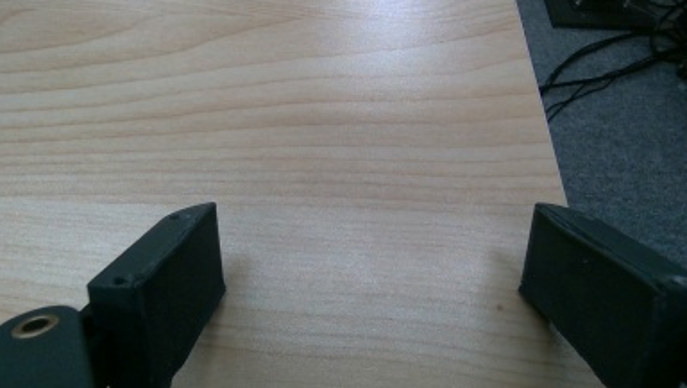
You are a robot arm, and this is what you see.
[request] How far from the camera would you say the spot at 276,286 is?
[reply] 10.1 centimetres.
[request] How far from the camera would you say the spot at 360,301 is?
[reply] 9.9 centimetres.
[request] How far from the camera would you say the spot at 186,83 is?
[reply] 13.7 centimetres.
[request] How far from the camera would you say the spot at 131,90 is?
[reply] 13.6 centimetres.
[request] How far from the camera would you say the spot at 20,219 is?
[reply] 11.1 centimetres.
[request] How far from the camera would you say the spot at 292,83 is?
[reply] 13.7 centimetres.
